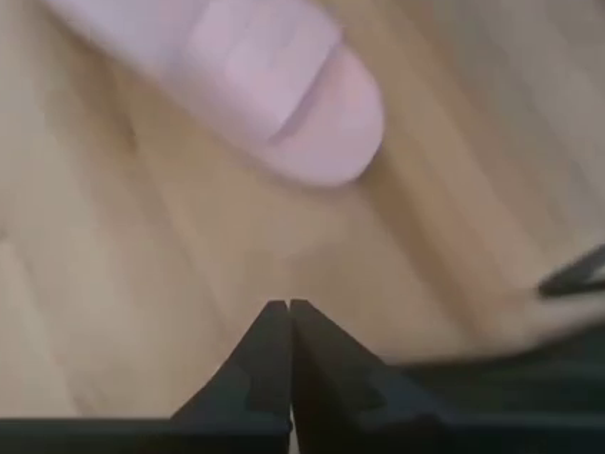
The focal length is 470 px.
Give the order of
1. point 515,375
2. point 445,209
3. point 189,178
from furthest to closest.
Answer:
point 445,209 > point 189,178 > point 515,375

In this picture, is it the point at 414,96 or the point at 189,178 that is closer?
the point at 189,178

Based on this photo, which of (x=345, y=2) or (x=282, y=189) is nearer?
(x=282, y=189)

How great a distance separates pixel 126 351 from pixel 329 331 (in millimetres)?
193

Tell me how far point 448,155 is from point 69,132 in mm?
244

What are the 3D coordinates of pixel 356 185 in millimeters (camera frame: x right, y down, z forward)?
(33, -26, 299)

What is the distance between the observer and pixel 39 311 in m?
0.241

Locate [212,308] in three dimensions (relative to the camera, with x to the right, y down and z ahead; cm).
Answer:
(-5.2, 4.7, 26.1)

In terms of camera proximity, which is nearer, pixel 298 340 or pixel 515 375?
pixel 298 340

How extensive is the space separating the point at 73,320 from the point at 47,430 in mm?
241

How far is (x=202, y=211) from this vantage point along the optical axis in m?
0.275

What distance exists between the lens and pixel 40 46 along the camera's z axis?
28.3cm

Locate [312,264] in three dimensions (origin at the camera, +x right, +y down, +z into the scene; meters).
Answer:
(0.005, 0.022, 0.280)

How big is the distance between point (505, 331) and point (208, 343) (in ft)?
0.593

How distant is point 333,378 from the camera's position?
0.226 feet

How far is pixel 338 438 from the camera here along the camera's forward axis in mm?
67

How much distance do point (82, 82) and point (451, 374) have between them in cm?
28.1

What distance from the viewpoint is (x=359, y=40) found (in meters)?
0.329

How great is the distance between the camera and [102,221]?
0.262 meters

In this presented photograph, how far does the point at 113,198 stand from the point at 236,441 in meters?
0.259

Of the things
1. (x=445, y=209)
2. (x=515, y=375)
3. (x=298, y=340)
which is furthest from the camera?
(x=445, y=209)

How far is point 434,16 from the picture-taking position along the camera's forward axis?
34.7cm

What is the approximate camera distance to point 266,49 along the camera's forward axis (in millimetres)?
256
